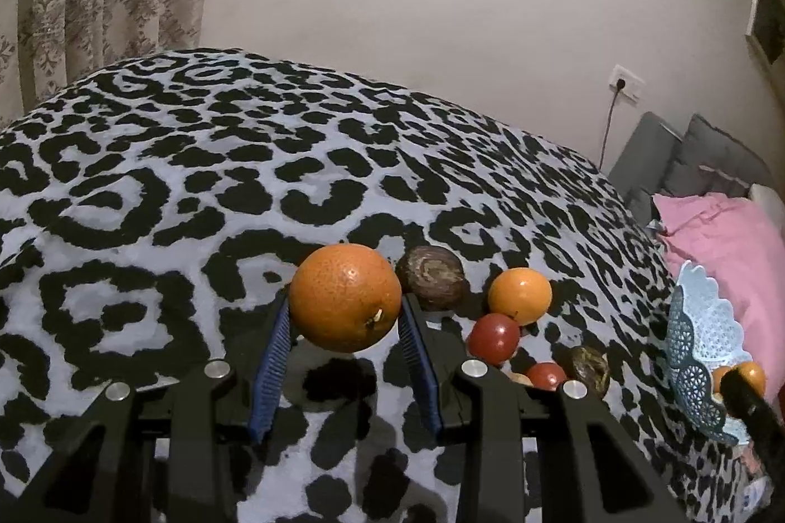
Query: For a two-finger grasp, how wide is the large orange located at (344, 289)? In centimetres, please. Leave out the unit.
Result: 3.7
Query: Give an estimate of the distance between the leopard-print bedspread located at (136, 221) and the large orange located at (344, 289). In centimetres, please. Leave out the unit.
Result: 14.1
Query: How far back from the lens is the leopard-print bedspread located at (136, 221)? In centimetres, please. Leave out the unit.
Result: 17.4
